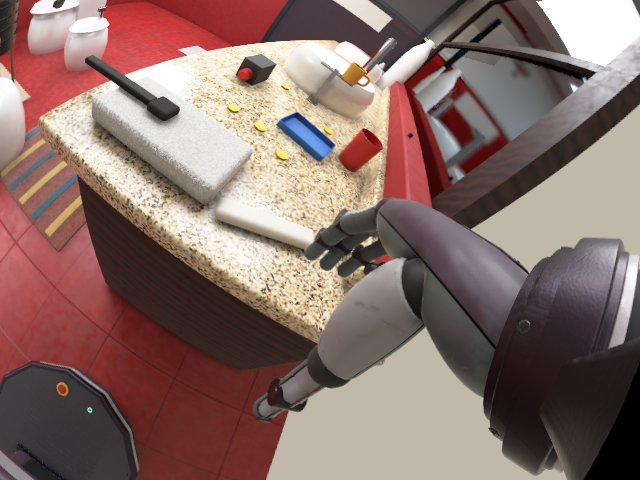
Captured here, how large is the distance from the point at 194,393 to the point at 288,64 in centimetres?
155.8

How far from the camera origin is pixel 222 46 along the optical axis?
262.3 centimetres

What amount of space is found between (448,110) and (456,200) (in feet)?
2.435

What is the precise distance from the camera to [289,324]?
48.0 cm

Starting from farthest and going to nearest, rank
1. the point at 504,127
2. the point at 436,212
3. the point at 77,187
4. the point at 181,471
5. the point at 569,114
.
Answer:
the point at 77,187, the point at 181,471, the point at 504,127, the point at 569,114, the point at 436,212

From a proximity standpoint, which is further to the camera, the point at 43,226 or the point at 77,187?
the point at 77,187

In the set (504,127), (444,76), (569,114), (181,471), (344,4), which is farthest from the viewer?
(344,4)

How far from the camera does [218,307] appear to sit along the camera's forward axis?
59.9 cm

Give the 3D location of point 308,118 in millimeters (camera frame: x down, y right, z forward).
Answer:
(-446, -42, 873)

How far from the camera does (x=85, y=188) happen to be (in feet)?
1.374

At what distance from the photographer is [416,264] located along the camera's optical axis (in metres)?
0.082

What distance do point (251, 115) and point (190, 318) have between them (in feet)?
2.187

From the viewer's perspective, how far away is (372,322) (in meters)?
0.082

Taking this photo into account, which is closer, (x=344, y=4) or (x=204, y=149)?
(x=204, y=149)

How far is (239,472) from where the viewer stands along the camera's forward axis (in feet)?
2.675

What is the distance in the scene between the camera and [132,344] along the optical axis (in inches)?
34.04

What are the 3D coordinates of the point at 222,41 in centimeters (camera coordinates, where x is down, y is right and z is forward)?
(-281.9, -138.5, 270.6)

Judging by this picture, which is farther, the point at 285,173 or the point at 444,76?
the point at 444,76

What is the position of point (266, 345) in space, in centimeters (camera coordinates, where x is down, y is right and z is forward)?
(30.9, -15.7, 69.9)

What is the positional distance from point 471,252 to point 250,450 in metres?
1.367

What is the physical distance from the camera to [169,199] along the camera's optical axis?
40.9cm

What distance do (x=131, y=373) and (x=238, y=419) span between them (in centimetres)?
54.0

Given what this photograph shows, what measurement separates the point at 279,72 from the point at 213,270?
0.964 metres
